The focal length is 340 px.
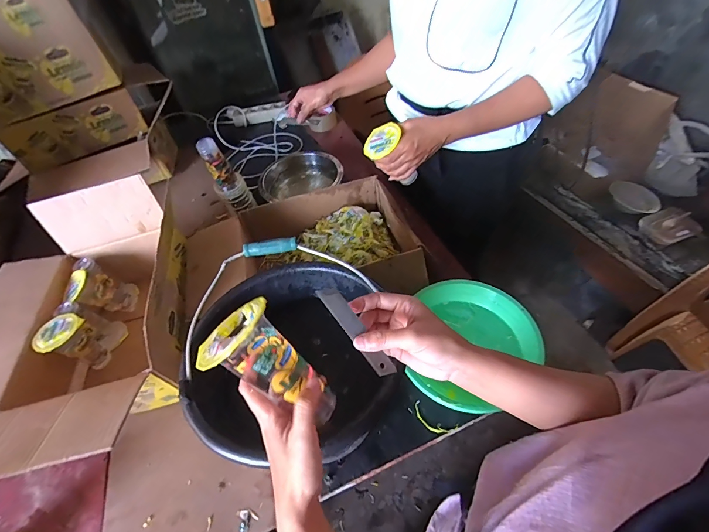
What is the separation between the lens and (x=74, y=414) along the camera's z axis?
1.521ft

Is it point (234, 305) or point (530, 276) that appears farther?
point (530, 276)

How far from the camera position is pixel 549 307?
1.440m

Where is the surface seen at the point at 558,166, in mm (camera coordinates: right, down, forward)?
(856, -416, 1415)

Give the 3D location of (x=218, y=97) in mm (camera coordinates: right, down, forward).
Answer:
(-597, -741, 1485)

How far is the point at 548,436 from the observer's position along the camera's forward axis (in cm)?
32.1

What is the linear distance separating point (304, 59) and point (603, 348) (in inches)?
76.62

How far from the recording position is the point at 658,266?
1.153m

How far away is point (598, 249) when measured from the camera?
4.232 ft

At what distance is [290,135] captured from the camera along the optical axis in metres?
1.142

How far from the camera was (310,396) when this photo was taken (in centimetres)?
28.0

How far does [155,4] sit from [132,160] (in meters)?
1.375

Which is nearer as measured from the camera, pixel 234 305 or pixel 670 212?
pixel 234 305

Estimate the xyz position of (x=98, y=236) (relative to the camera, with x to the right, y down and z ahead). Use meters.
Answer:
(-0.538, -0.062, 0.708)

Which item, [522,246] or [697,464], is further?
[522,246]

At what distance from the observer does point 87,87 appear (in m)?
0.885

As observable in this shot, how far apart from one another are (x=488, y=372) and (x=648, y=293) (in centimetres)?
122.5

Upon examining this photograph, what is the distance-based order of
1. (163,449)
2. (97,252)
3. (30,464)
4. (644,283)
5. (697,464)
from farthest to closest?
(644,283) → (97,252) → (163,449) → (30,464) → (697,464)

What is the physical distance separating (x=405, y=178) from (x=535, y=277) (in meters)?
1.189

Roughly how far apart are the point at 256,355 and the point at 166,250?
1.451 ft

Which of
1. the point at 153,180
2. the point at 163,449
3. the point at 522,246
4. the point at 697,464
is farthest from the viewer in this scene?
the point at 522,246

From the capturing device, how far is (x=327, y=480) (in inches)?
20.41

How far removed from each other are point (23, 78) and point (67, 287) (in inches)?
22.34
